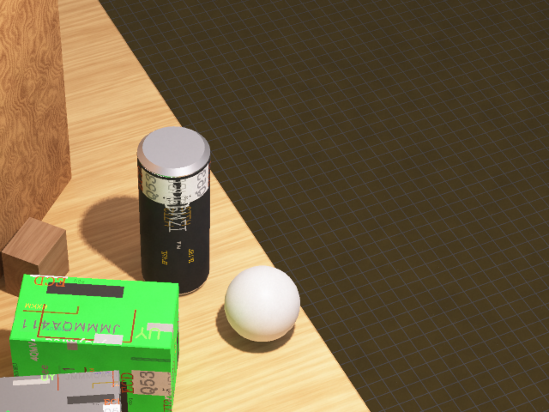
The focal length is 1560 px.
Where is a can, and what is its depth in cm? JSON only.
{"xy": [174, 207], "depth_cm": 113.6}
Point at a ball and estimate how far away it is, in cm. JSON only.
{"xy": [262, 303], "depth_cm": 113.9}
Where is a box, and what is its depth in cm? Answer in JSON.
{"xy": [100, 334], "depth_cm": 107.8}
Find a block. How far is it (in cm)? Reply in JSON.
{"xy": [34, 253], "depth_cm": 117.2}
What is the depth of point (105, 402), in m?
0.909
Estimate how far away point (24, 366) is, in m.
1.093
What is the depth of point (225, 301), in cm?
116.0
